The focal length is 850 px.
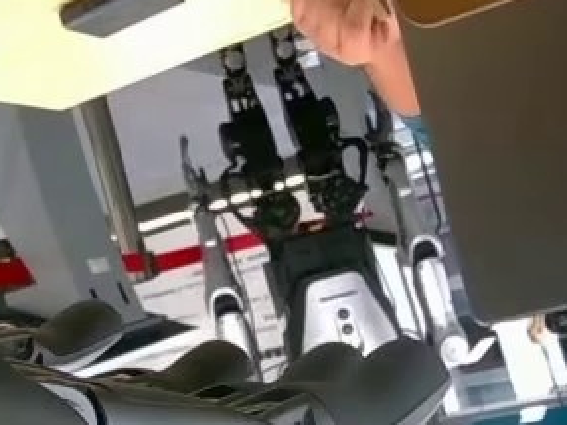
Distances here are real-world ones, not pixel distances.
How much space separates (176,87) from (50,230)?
2.331m

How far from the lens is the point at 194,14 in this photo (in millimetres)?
641

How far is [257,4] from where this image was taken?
658 millimetres

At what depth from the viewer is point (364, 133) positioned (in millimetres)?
2648

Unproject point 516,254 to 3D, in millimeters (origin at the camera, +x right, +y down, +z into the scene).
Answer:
(96, 17, 367)

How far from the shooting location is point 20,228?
162.2 cm

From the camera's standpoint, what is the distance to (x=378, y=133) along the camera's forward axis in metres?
2.571

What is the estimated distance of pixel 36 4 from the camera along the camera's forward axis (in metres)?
0.525

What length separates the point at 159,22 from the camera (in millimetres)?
631

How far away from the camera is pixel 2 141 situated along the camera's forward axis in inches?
63.97

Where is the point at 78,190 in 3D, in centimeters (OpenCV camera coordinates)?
(-41.7, -4.5, 169.6)

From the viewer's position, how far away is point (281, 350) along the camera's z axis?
98.09 inches

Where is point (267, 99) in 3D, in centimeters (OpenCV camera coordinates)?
(-5.5, -36.1, 270.7)
